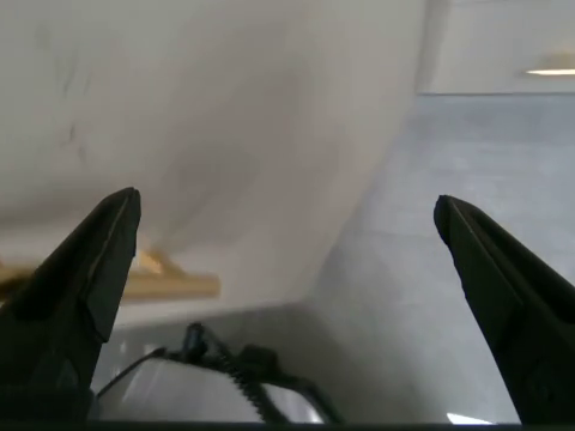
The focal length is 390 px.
What's the distance to the spot at (x=256, y=338) from the camera position? A rough figure will do. -> About 78 cm.
The spot at (x=509, y=193) is how far from the spot at (x=376, y=335)? A rough figure will do. -> Best guess: 35 cm.
Do you think the spot at (x=509, y=193) or the spot at (x=447, y=25) is closer to the camera? -> The spot at (x=447, y=25) is the nearer one.
